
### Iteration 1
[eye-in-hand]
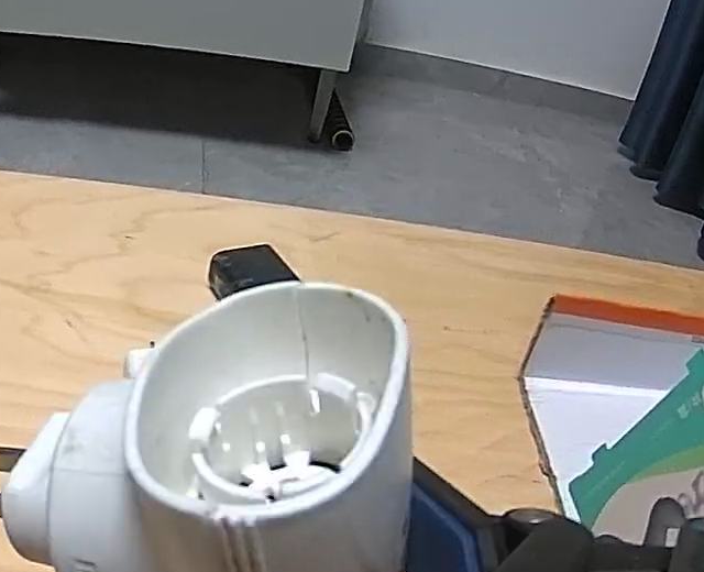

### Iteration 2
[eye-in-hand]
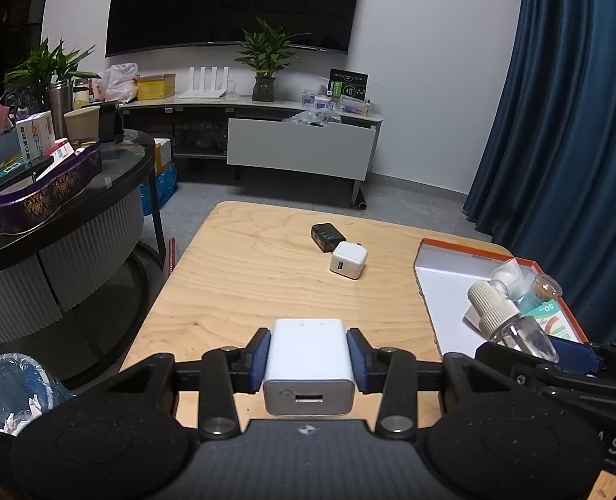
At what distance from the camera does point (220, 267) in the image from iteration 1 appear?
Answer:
About 32.5 centimeters.
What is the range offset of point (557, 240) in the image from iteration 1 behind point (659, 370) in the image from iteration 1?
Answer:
It's 81.3 centimeters deeper.
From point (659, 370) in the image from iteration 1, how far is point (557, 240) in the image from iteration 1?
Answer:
Somewhere around 83.5 centimeters.
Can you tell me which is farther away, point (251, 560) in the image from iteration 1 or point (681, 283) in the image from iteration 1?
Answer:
Point (681, 283) in the image from iteration 1 is the more distant one.
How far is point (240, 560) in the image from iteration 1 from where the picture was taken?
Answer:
I'd estimate 10.2 centimeters.
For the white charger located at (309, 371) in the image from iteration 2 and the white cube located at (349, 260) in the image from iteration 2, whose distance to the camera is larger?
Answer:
The white cube lies farther out.
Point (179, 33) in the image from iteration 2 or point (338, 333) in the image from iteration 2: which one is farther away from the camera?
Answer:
Point (179, 33) in the image from iteration 2 sits farther back.
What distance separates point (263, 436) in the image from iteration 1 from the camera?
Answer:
It's roughly 12.5 centimeters from the lens.
